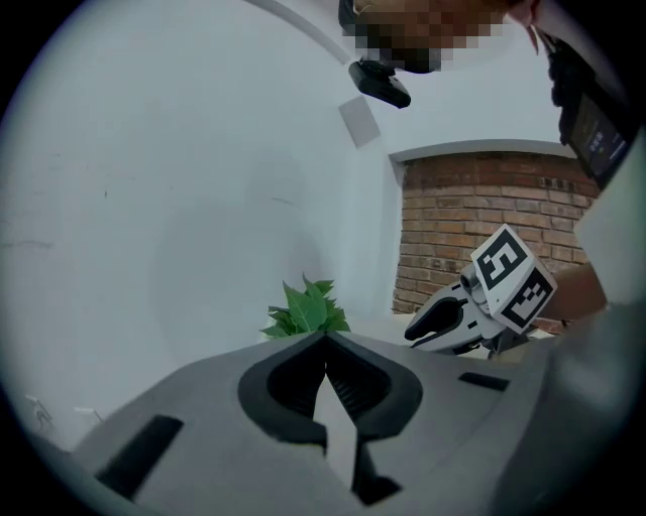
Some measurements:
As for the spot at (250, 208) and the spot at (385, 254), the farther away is the spot at (385, 254).
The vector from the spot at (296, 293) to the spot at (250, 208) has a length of 30.6 cm.
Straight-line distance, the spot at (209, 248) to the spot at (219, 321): 20.1 cm.
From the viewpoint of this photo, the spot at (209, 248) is 32.8 cm away.
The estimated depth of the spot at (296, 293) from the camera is 21.9 cm.
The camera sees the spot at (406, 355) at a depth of 6.3 cm.
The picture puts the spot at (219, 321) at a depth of 35.1 cm.
